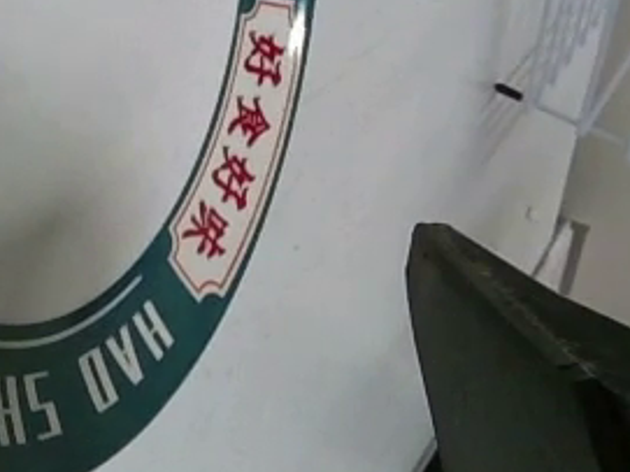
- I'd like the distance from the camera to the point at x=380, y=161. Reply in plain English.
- The point at x=380, y=161 is at a depth of 390 mm.
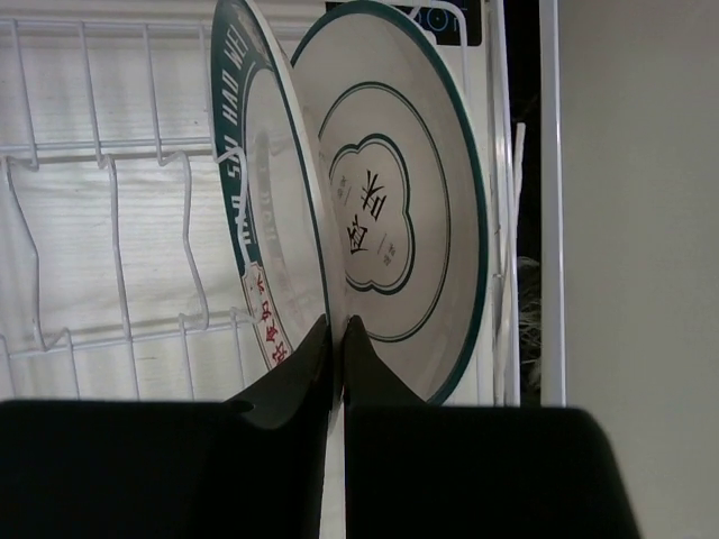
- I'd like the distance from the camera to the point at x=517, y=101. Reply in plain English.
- The point at x=517, y=101 is at a depth of 320 mm.
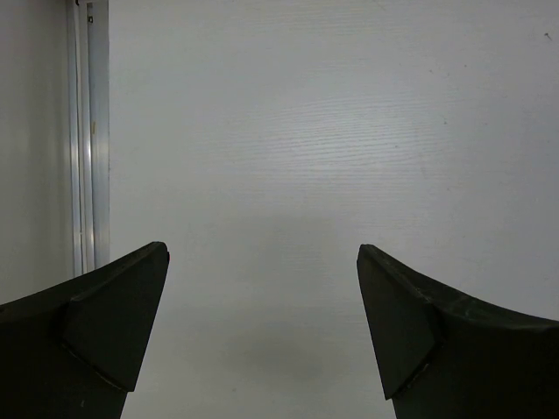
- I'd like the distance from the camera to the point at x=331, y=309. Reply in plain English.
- The point at x=331, y=309 is at a depth of 389 mm.
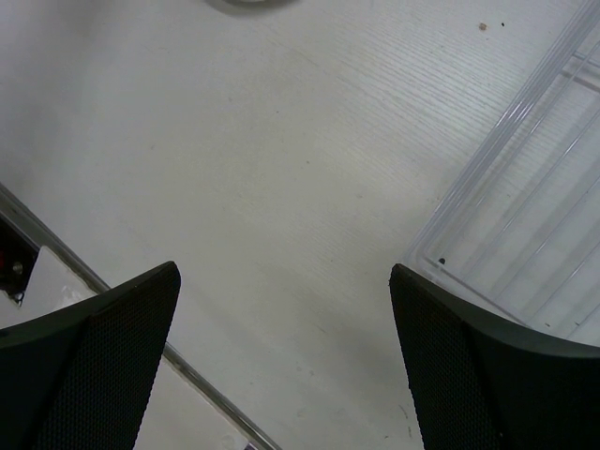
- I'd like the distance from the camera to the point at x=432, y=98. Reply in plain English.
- The point at x=432, y=98 is at a depth of 336 mm.
